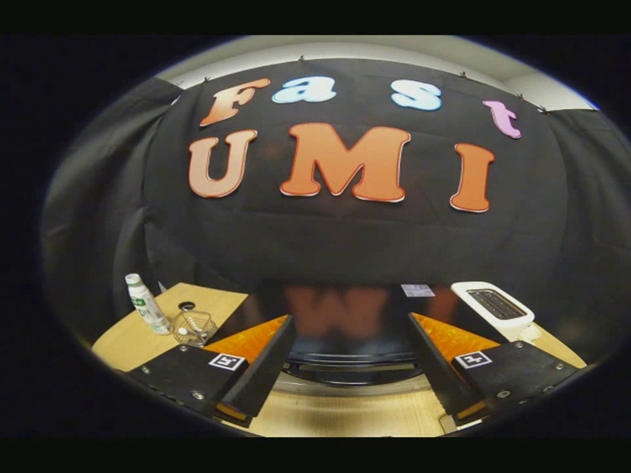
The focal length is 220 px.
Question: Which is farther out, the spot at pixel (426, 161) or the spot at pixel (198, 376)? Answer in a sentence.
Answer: That would be the spot at pixel (426, 161).

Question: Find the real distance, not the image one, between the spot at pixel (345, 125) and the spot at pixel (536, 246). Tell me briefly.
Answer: Approximately 90.3 cm.

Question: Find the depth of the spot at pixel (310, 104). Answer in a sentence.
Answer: That's 57.7 cm.

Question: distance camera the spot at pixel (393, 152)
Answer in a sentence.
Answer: I'd say 56.8 cm.

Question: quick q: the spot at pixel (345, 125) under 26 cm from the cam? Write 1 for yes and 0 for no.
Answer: 0

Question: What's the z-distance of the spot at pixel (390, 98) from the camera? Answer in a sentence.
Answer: That's 53.0 cm.

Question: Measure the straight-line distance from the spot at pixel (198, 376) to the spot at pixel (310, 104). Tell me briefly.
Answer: About 76.1 cm.

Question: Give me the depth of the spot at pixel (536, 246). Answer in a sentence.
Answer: Its depth is about 51.7 cm.

